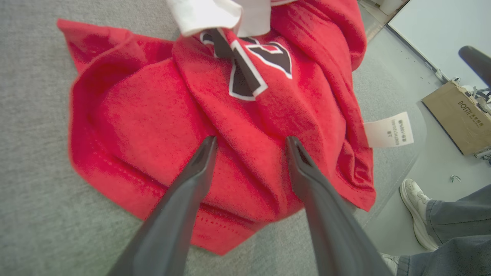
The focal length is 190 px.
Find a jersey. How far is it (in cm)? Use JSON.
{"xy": [154, 122], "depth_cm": 9.1}
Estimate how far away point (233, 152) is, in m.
0.097
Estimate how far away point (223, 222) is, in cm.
9.3
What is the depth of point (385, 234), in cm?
57.9
